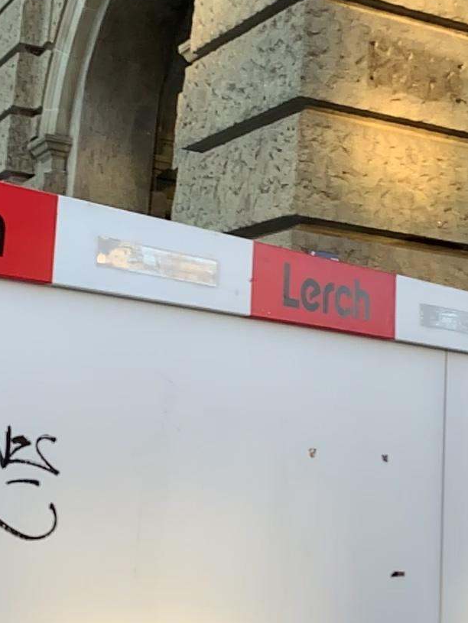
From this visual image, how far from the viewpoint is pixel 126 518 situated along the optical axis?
6.99ft

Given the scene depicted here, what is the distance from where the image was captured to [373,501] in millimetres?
2688

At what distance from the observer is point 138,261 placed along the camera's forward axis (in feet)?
7.04

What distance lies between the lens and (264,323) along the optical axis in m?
2.41

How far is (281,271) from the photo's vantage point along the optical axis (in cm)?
244

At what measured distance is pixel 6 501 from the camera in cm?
193

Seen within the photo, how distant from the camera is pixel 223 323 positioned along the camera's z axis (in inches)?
90.8
